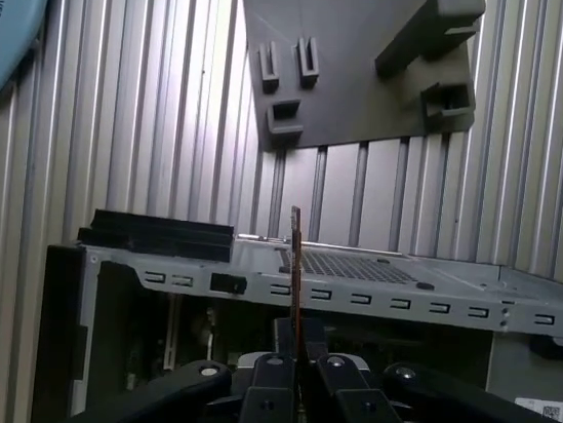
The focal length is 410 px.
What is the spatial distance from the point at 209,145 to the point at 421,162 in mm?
205

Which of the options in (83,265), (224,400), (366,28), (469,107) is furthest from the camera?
(366,28)

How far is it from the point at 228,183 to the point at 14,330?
0.826 ft

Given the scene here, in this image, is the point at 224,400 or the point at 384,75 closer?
the point at 224,400

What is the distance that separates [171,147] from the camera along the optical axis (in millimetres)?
380

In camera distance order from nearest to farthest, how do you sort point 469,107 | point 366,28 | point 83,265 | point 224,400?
1. point 224,400
2. point 83,265
3. point 469,107
4. point 366,28

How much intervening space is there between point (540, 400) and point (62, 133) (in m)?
0.43

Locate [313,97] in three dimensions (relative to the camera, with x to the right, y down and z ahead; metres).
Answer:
(0.030, -0.107, 0.382)

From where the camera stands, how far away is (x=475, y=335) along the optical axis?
0.26 metres

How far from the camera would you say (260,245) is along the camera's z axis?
346 mm

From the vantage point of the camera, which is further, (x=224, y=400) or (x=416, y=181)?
(x=416, y=181)

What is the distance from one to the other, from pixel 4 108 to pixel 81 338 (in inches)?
10.63

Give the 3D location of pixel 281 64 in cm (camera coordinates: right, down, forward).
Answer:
(0.0, -13.8, 37.9)

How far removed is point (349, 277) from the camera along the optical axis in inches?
9.57

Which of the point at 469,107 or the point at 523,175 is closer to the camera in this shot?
the point at 469,107

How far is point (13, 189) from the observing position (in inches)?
14.67

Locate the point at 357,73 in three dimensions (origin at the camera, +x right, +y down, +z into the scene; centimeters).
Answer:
(7.1, -13.0, 38.3)

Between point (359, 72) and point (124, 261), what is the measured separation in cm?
27.8

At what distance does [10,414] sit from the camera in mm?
383

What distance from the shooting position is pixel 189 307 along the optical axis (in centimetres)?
36.4

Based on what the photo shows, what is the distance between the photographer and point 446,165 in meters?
0.40

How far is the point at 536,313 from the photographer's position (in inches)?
9.11

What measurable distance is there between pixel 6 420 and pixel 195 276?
324 mm
